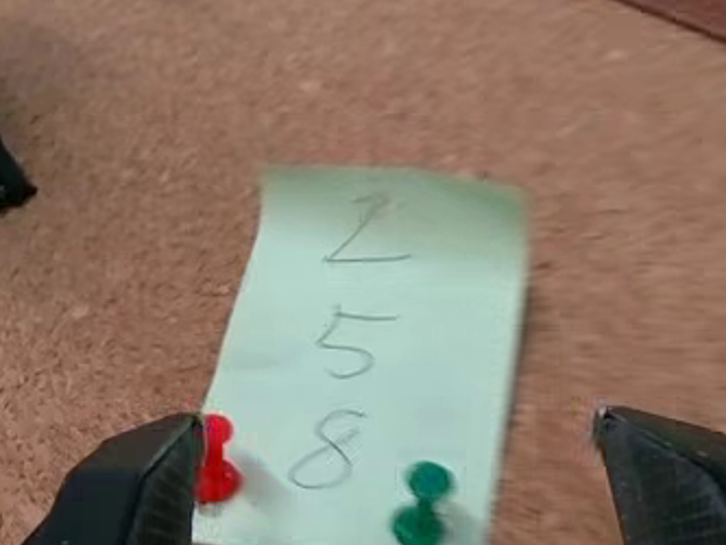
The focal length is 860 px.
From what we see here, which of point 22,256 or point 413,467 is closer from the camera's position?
point 413,467

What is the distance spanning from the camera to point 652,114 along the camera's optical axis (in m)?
0.20

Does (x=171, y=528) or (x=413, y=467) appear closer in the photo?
(x=171, y=528)

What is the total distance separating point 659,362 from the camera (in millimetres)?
145

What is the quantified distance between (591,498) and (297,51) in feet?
0.49

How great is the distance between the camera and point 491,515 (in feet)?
0.41

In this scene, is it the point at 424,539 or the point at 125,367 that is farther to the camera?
the point at 125,367

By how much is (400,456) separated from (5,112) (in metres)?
0.15

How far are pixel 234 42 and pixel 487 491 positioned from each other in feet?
0.51

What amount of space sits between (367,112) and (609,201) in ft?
0.20

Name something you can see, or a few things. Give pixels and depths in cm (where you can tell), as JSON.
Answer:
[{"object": "green-headed pushpin", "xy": [421, 504], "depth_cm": 12.2}, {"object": "red-headed pushpin", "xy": [219, 458]}, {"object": "pale green square paper note", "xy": [380, 358], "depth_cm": 15.0}]

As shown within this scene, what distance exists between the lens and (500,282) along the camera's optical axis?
16.2 centimetres

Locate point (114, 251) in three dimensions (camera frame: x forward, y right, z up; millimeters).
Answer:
(178, -52, 4)

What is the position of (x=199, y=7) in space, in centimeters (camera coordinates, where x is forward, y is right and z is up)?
(25.7, -4.8, 7.7)

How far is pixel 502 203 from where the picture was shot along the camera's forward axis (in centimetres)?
17.9

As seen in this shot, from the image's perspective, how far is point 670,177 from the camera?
0.18 m

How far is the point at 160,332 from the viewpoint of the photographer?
0.524 ft

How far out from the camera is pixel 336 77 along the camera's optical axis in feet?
0.73
